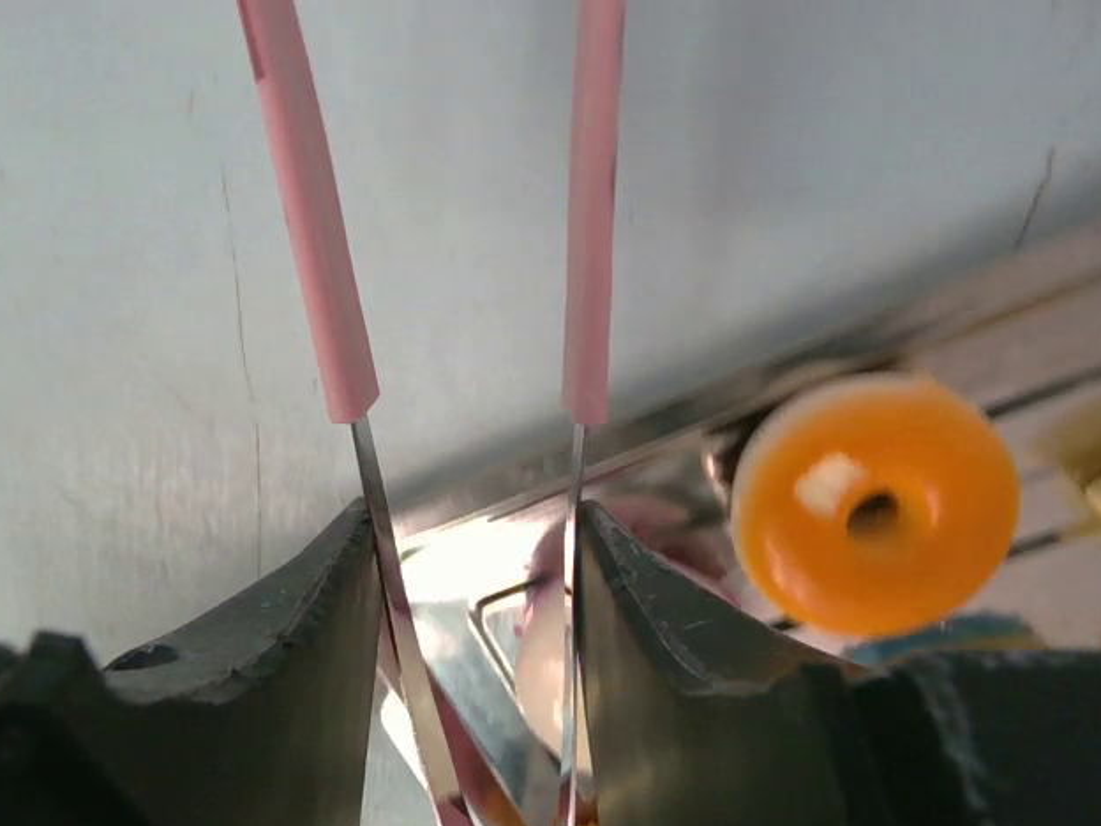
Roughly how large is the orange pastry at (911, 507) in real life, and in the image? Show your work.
Physical size ≈ 6.7 cm
Edge pixels: (733, 492), (1017, 516)
Size in the image = √((1017 − 733)² + (516 − 492)²) = 285 px
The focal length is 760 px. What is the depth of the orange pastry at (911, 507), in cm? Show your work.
Depth = focal length × physical size / size in the image = 760 × 6.7 / 285 = 17.9 cm
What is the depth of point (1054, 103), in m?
0.176
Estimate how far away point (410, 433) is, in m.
0.225
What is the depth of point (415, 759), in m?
0.271
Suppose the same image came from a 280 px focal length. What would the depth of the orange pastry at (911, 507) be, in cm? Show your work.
Depth = focal length × physical size / size in the image = 280 × 6.7 / 285 = 6.6 cm
